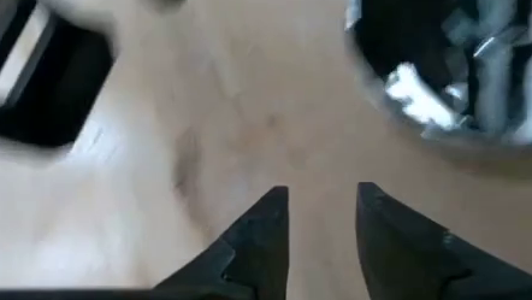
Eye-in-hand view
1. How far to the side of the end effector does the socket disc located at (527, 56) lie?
0.057 m right
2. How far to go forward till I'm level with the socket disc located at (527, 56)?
0.014 m
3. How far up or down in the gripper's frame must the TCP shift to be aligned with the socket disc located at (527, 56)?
0.039 m up
